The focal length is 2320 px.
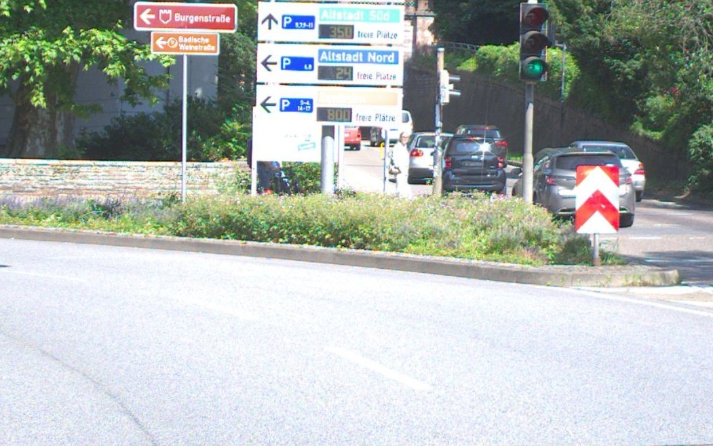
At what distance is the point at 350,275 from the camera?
87.0 ft

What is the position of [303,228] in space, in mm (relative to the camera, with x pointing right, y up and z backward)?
(-712, -75, -31064)

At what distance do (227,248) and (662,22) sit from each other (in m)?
27.8

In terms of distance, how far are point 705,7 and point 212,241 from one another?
27871 mm

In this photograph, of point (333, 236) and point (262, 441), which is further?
point (333, 236)

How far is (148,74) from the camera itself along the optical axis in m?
53.7

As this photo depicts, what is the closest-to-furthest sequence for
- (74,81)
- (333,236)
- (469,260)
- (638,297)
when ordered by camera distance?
(638,297), (469,260), (333,236), (74,81)

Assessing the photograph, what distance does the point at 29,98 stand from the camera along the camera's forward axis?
6021cm

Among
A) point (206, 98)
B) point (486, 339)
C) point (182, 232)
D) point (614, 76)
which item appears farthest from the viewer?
point (614, 76)

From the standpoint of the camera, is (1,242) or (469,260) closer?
(469,260)

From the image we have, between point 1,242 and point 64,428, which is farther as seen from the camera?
point 1,242

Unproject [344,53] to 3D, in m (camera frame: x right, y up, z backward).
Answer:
(-0.18, 2.42, -33.52)

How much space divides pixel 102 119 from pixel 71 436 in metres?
49.0

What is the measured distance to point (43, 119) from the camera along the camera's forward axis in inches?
2200

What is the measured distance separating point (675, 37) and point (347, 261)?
31.0 meters

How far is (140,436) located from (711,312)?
10381mm

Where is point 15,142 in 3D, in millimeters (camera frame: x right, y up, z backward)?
(-8640, 2016, -58850)

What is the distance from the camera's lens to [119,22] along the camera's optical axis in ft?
174

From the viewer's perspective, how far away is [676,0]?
5780 centimetres

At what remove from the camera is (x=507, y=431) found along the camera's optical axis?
12.3 meters

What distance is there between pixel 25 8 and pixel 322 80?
19869 mm

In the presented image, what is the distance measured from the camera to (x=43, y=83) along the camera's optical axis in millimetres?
55894

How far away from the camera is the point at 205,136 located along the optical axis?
55.4m
